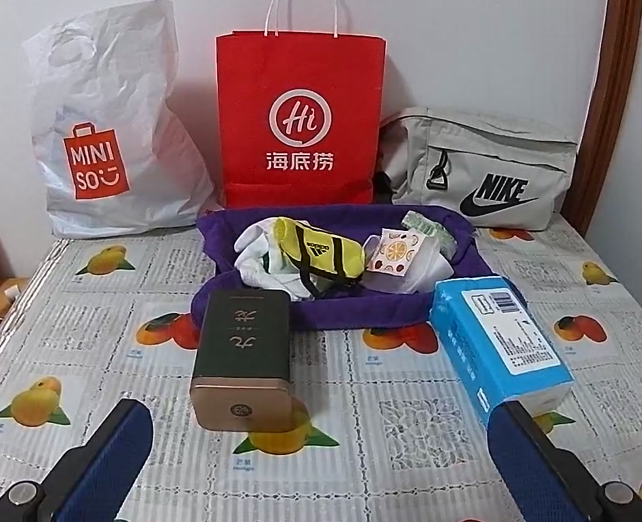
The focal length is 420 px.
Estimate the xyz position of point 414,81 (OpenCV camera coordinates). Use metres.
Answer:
(0.161, -0.311, 0.668)

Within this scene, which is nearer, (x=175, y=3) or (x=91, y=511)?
(x=91, y=511)

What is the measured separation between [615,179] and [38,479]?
102.8 centimetres

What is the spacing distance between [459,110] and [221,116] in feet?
1.384

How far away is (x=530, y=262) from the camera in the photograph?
1.941ft

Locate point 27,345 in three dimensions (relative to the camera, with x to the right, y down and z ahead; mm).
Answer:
(-335, 91, 387)

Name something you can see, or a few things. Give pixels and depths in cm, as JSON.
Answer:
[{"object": "purple cloth", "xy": [347, 306], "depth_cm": 43.3}, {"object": "fruit-print packet", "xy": [395, 252], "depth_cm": 51.0}, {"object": "grey Nike bag", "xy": [484, 167], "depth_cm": 60.7}, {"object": "white Miniso bag", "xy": [108, 132], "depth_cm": 45.5}, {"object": "fruit-print tablecloth", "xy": [299, 495], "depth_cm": 29.2}, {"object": "blue tissue pack", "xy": [498, 345], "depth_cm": 36.0}]

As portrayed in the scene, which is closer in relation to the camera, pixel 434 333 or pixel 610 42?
pixel 434 333

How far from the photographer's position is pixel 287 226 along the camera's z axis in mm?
471

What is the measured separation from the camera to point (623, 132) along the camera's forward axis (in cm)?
66.3

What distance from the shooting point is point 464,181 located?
2.018 feet

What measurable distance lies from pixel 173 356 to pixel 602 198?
34.22 inches

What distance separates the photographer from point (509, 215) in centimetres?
64.4

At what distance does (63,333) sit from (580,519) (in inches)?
19.41

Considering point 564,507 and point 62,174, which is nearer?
point 564,507

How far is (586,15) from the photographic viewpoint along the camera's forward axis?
1.967ft

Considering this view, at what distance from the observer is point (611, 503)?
59 millimetres

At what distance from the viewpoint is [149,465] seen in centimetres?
29.6
